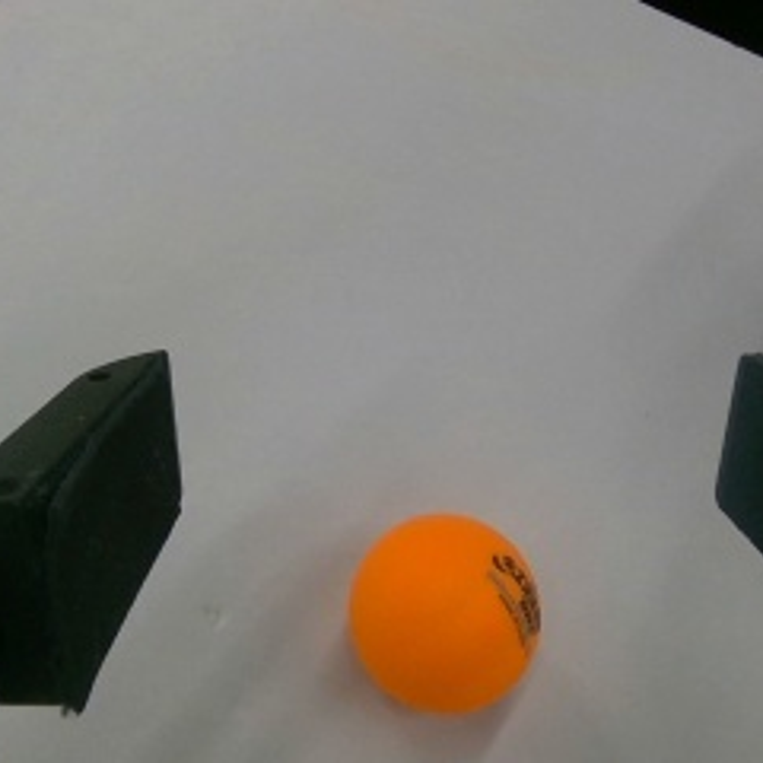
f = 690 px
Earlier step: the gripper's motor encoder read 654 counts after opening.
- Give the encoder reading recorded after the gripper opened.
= The encoder read 654 counts.
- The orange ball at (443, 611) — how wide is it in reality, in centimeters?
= 3.8
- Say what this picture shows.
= The picture shows an orange ball on a pale grey surface, seen between the open dark fingers of a gripper.
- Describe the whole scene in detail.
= An orange ball with dark printing on its right side rests on a plain, pale grey surface. Dark gripper fingers come in from the left and right edges, with the ball lying lower down in the open space between them. Soft shadows fall across the surface, and a black area fills the top right corner.
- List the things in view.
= An orange ball with dark printing, two dark gripper fingers, a pale grey surface and a black area in the top right corner.
